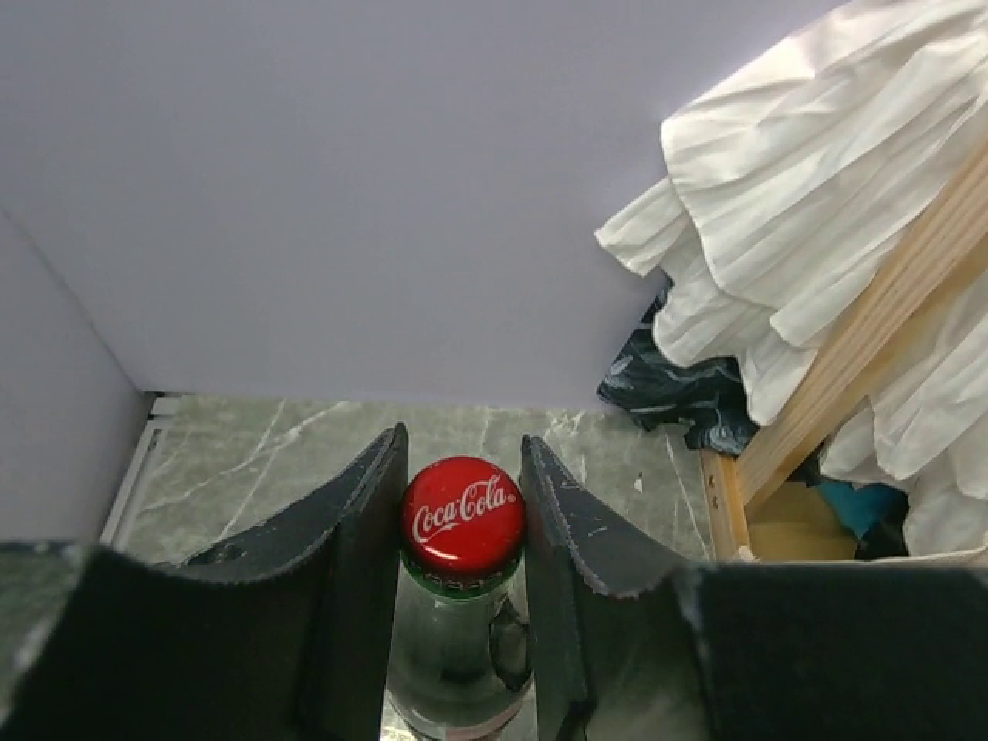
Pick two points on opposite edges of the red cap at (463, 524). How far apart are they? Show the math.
Actual size ≈ 2.5 cm
Opposite edges: (463, 457), (463, 579)
Size in the image = 579 − 457 = 122 px
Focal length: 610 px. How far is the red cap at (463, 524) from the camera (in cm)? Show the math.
Depth = focal length × actual size ÷ size in the image = 610 × 2.5 ÷ 122 = 12.5 cm
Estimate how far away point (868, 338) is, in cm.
38.7
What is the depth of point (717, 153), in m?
0.404
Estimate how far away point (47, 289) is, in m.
0.541
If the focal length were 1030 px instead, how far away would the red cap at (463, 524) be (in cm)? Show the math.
Depth = focal length × actual size ÷ size in the image = 1030 × 2.5 ÷ 122 = 21.1 cm
